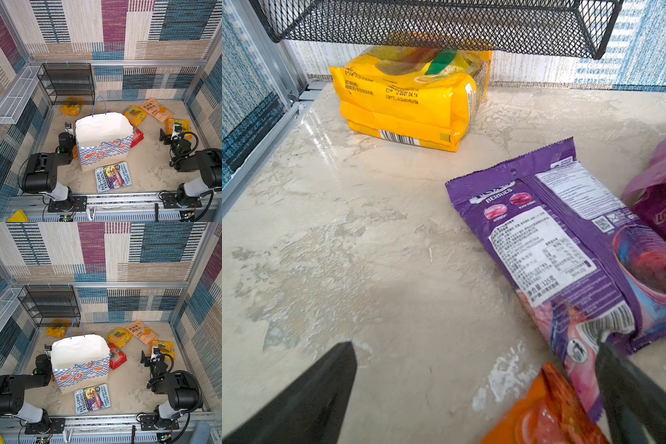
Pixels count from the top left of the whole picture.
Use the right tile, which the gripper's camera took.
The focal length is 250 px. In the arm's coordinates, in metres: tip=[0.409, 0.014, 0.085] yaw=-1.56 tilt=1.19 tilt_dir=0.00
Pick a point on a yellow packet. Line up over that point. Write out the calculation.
Yellow packet: pixel (408, 104)
Spot straight below the gripper: (468, 389)
Error right in the image ~ -0.057 m
Error up in the image ~ 0.203 m
Image right, in the arm's axes = (cos(yaw), sin(yaw)) = (cos(-1.56), sin(-1.56)) = (0.011, -1.000)
Image up, in the arm's axes = (-sin(yaw), cos(yaw)) = (1.000, 0.011)
Move = error right * image right + error up * image up = -0.057 * (0.011, -1.000) + 0.203 * (1.000, 0.011) = (0.202, 0.059) m
Target = tip + move = (0.409, 0.014) + (0.202, 0.059) = (0.611, 0.073) m
Length of the move = sqrt(0.202**2 + 0.059**2) = 0.210 m
Lined up already (within 0.02 m)? 0.210 >= 0.02, so no
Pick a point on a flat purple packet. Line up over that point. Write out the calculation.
Flat purple packet: pixel (574, 246)
Spot straight below the gripper: (468, 389)
Error right in the image ~ 0.072 m
Error up in the image ~ 0.072 m
Image right, in the arm's axes = (cos(yaw), sin(yaw)) = (cos(-1.56), sin(-1.56)) = (0.011, -1.000)
Image up, in the arm's axes = (-sin(yaw), cos(yaw)) = (1.000, 0.011)
Move = error right * image right + error up * image up = 0.072 * (0.011, -1.000) + 0.072 * (1.000, 0.011) = (0.073, -0.071) m
Target = tip + move = (0.409, 0.014) + (0.073, -0.071) = (0.482, -0.057) m
Length of the move = sqrt(0.073**2 + (-0.071)**2) = 0.102 m
Lined up already (within 0.02 m)? 0.102 >= 0.02, so no
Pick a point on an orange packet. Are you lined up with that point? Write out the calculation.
Orange packet: pixel (542, 419)
Spot straight below the gripper: (468, 389)
Error right in the image ~ 0.035 m
Error up in the image ~ -0.014 m
Image right, in the arm's axes = (cos(yaw), sin(yaw)) = (cos(-1.56), sin(-1.56)) = (0.011, -1.000)
Image up, in the arm's axes = (-sin(yaw), cos(yaw)) = (1.000, 0.011)
Move = error right * image right + error up * image up = 0.035 * (0.011, -1.000) + (-0.014) * (1.000, 0.011) = (-0.014, -0.035) m
Target = tip + move = (0.409, 0.014) + (-0.014, -0.035) = (0.395, -0.021) m
Length of the move = sqrt((-0.014)**2 + (-0.035)**2) = 0.038 m
Lined up (within 0.02 m)? 0.038 >= 0.02, so no
